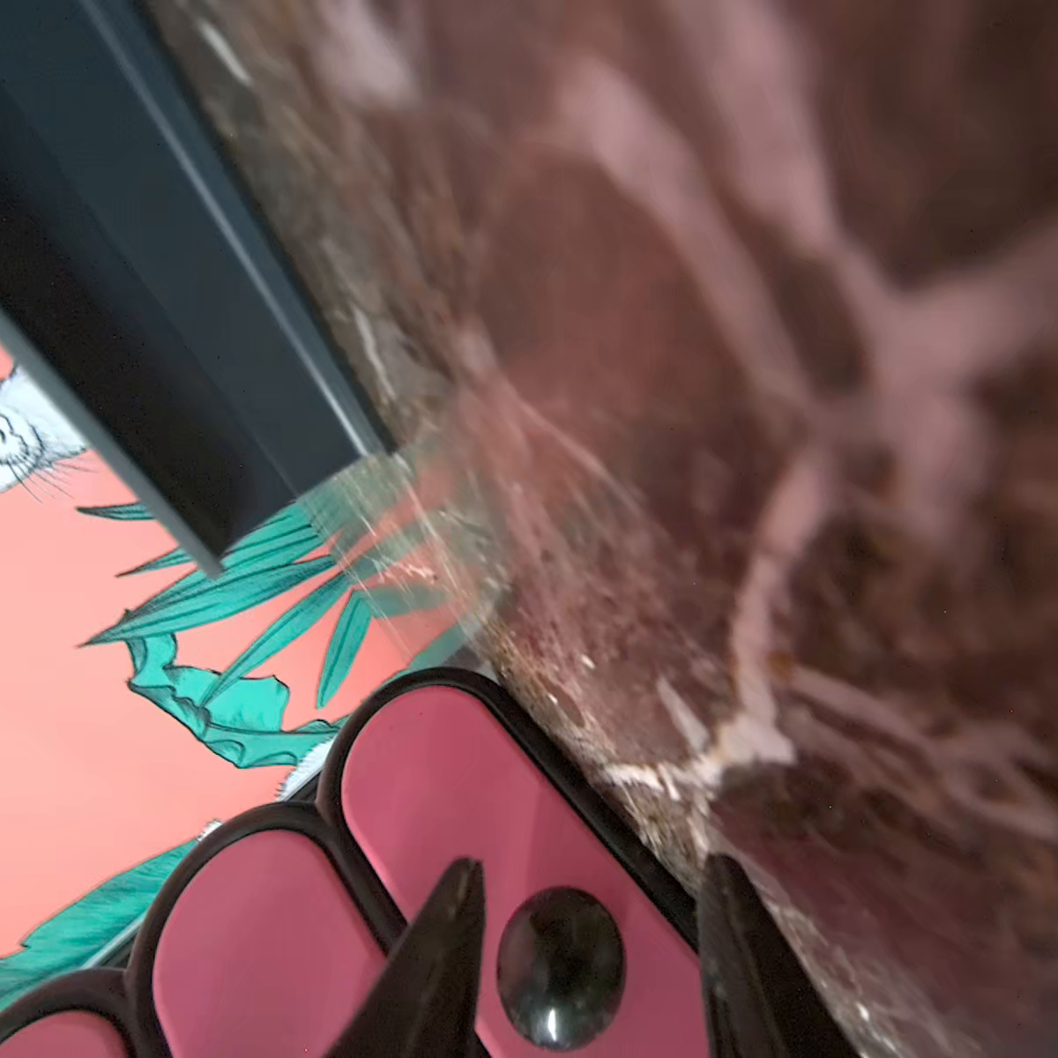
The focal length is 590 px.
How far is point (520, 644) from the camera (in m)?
0.14
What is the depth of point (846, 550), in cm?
3.9
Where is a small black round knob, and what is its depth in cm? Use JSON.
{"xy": [560, 945], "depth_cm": 13.3}
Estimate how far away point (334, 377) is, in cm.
10.6
